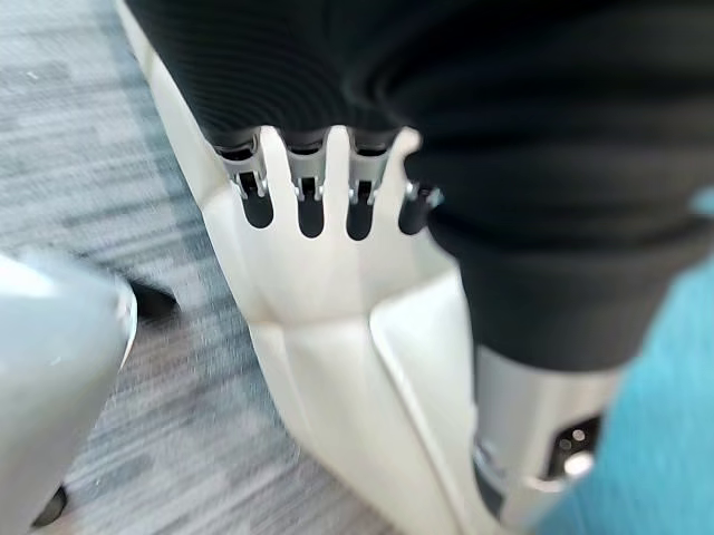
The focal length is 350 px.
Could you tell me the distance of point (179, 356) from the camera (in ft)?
1.961

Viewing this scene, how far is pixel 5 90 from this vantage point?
530 millimetres

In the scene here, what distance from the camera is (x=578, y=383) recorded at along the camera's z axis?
0.204 feet

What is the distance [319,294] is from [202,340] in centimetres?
34.1

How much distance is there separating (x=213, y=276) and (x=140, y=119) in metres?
0.296

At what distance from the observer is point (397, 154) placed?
0.326 meters

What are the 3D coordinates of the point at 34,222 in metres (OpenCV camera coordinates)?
(-0.501, -0.099, 0.530)

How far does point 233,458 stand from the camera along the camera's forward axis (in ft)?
2.062

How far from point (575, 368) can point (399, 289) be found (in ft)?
0.921

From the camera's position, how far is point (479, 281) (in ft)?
0.203

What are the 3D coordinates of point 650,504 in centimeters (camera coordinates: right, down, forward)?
(13.7, 10.4, 16.7)

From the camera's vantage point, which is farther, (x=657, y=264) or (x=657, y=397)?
(x=657, y=397)

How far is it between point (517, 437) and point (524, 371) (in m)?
0.017

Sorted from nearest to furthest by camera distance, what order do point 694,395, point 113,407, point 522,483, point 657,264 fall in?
point 657,264 < point 522,483 < point 694,395 < point 113,407

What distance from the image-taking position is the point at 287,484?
67.3 cm

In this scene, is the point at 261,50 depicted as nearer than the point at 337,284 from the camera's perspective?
Yes

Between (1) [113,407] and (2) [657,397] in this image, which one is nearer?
(2) [657,397]

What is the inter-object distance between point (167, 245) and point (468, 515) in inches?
23.09

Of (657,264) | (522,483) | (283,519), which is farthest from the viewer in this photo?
(283,519)

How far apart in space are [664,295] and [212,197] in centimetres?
53.2

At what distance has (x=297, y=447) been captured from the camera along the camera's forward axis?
2.247ft

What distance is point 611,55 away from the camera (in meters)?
0.041

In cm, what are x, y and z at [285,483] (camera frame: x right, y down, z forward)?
(-15.2, 37.5, 67.1)
